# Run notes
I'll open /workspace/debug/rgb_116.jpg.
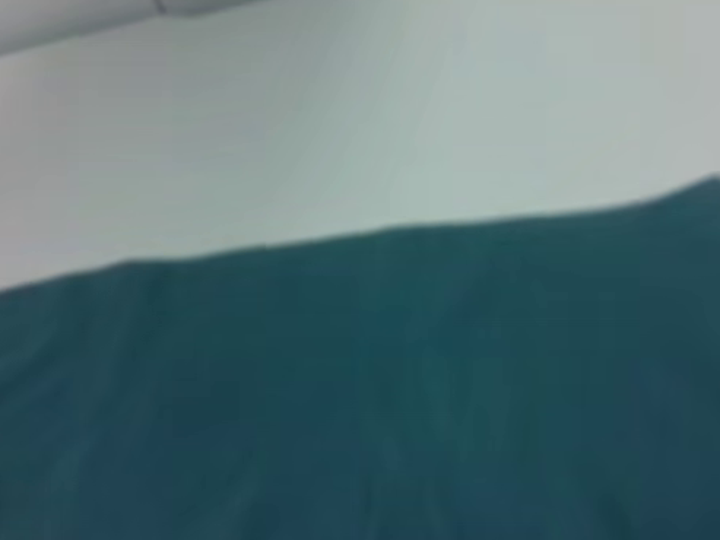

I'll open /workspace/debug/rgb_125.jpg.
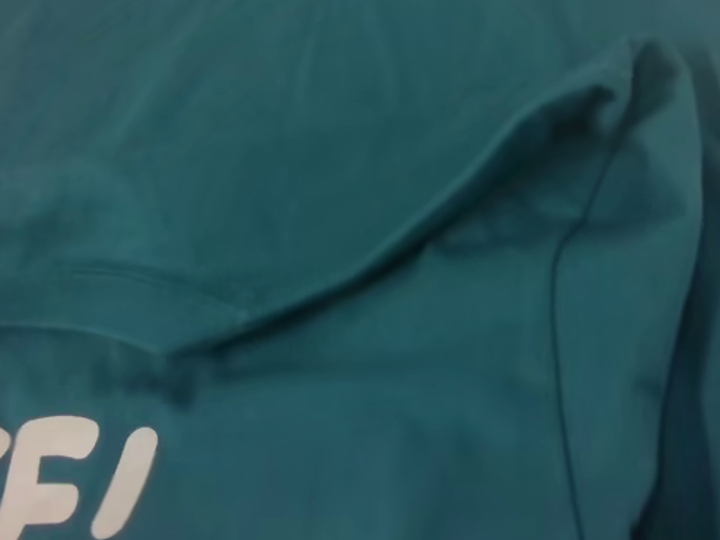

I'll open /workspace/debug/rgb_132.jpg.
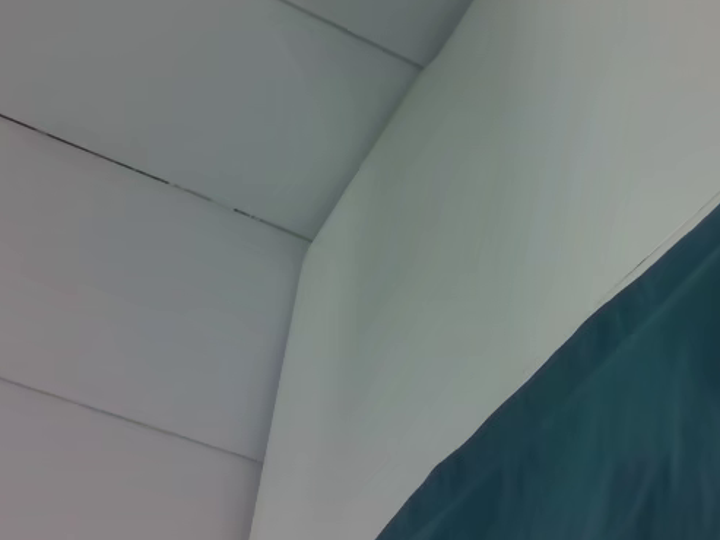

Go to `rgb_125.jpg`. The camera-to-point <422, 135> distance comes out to 30.6 cm.
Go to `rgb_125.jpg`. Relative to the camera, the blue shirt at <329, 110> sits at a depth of 33.0 cm.
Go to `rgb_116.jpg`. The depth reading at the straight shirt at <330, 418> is 41.5 cm.
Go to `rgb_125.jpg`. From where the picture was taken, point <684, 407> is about 22.7 cm away.
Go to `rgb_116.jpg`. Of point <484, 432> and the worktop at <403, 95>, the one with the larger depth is the worktop at <403, 95>.
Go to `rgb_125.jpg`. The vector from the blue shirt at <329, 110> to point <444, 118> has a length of 4.8 cm.
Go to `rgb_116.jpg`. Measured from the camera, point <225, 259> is 53.7 cm away.
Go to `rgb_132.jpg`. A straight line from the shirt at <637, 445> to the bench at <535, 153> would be 30.3 cm long.
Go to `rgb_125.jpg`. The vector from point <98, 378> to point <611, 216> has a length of 17.8 cm.
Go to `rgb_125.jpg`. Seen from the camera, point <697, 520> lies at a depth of 21.4 cm.
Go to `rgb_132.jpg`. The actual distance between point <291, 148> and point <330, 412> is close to 42.7 cm.
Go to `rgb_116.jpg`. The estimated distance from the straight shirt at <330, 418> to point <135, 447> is 10.2 cm.
